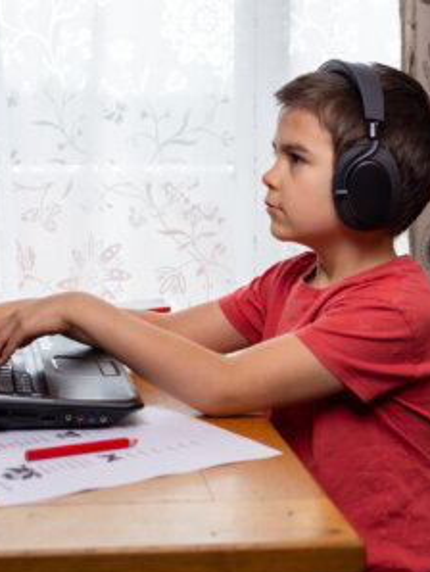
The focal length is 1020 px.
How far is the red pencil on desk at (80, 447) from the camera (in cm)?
87.2
